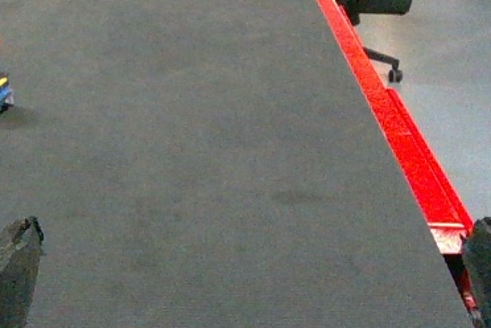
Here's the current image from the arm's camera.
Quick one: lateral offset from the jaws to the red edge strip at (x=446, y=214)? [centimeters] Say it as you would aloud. Right: nineteen centimetres.
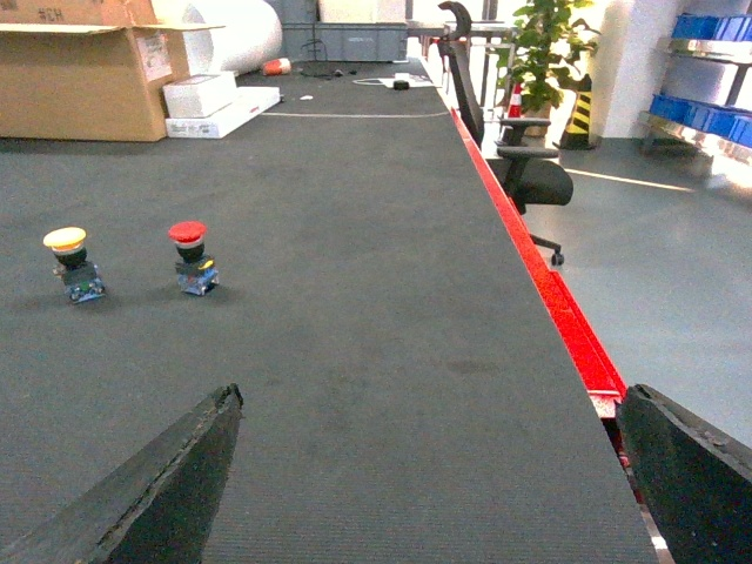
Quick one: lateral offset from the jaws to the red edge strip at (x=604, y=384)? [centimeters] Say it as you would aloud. Right: nineteen centimetres.
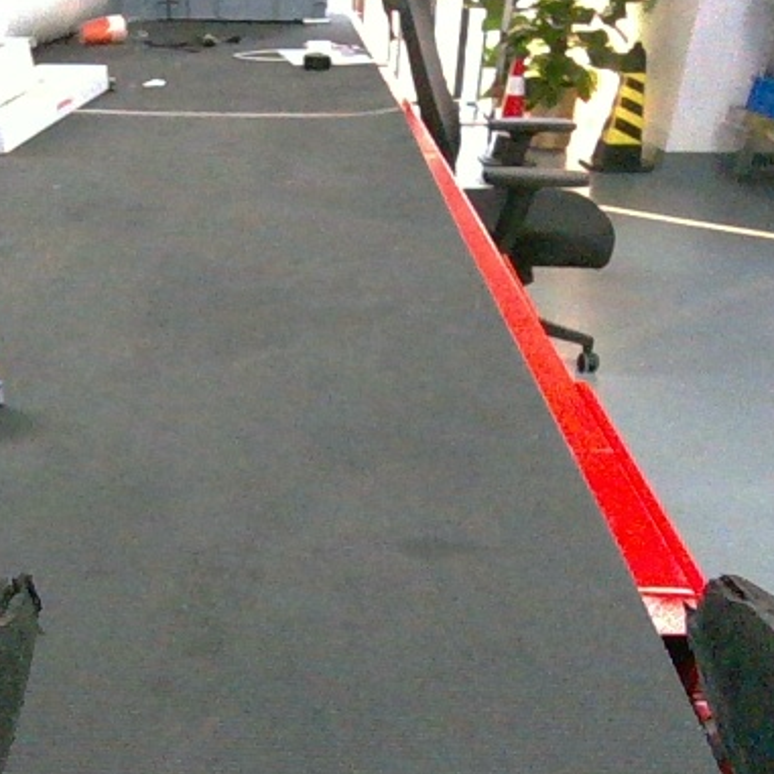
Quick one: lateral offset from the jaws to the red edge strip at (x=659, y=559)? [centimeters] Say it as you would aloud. Right: nineteen centimetres.
